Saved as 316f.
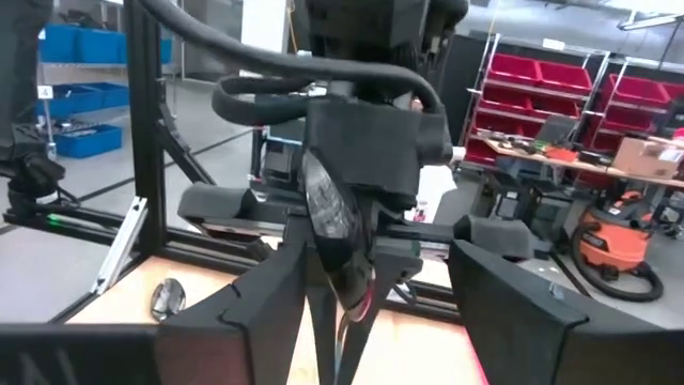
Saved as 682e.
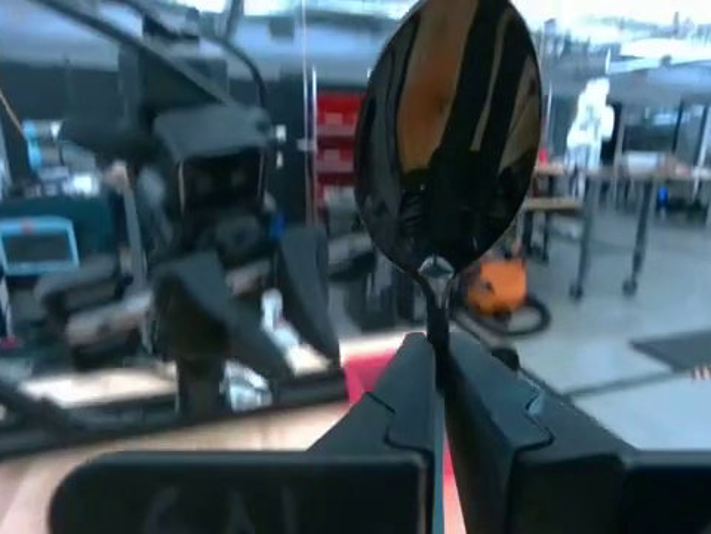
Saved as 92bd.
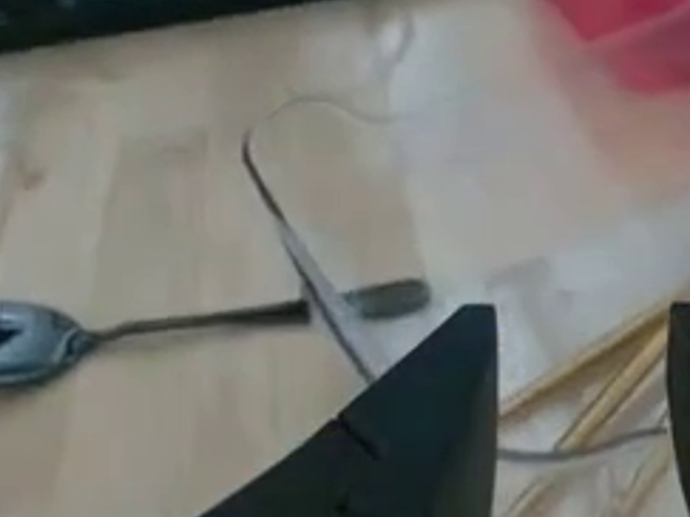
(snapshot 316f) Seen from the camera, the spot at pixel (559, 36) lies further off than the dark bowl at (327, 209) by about 3.81 metres.
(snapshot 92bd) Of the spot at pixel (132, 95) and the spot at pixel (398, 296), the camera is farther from the spot at pixel (132, 95).
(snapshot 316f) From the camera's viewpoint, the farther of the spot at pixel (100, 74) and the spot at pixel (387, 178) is the spot at pixel (100, 74).
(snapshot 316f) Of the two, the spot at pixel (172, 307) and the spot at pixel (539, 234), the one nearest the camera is the spot at pixel (172, 307).
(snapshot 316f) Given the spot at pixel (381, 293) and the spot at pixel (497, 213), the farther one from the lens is the spot at pixel (497, 213).
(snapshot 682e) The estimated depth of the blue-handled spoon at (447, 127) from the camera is 0.10 metres.
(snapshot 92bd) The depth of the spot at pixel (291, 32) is 0.57 metres.
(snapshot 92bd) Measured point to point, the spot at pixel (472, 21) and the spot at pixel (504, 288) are 0.23 metres apart.
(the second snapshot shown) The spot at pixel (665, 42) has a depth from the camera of 4.53 metres.
